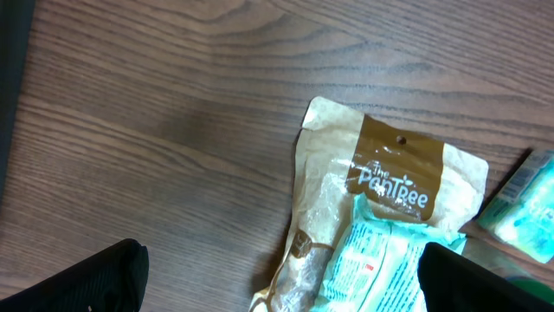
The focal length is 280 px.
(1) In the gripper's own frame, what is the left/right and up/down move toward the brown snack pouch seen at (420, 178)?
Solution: 107 millimetres to the right / 35 millimetres down.
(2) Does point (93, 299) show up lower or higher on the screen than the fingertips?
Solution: Lower.
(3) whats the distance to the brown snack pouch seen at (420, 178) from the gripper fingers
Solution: 158 millimetres.
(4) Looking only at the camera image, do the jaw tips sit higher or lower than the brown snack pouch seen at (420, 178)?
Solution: Lower.
